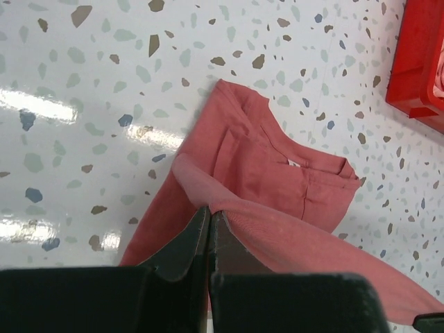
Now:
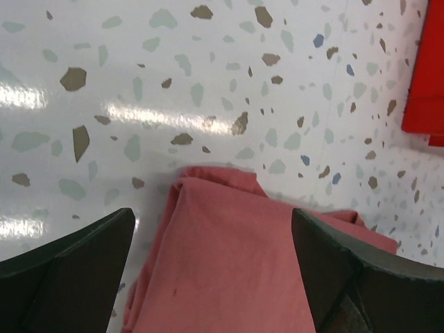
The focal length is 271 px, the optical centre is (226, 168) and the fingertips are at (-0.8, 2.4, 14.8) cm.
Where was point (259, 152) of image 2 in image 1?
[271, 86]
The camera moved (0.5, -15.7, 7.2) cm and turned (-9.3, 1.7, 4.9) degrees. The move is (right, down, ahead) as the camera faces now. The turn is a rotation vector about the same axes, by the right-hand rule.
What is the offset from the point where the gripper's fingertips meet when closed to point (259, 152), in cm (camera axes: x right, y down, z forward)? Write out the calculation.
Match in image 1: (271, 86)
Lens distortion: small
With the camera's turn undone = (271, 86) rotated by (9.3, -1.7, -4.9) degrees = (256, 32)
Parallax in y = 32 - 152 = -120 px
Pixels from centre = 32 - 168 = -136 px
Depth = (focal length * move down - pixels from centre * move ahead) / parallax = (271 * (-15.7) - (-136) * 7.2) / (-120) = (-4254.7 - (-979.2)) / (-120) = -3275.5 / (-120) = 27.3 cm
Right of the camera = (x - centre x) * depth / focal length = (259 - 226) * 27.3 / 271 = 3.3 cm
Down from the camera = (y - centre y) * depth / focal length = (152 - 168) * 27.3 / 271 = -1.6 cm
From the fingertips = (right, down, depth) - fingertips = (3.3, -1.6, 27.3) - (-0.8, 2.4, 14.8) = (4.1, -4.0, 12.5) cm
If I closed now, would that point be between the fingertips? no
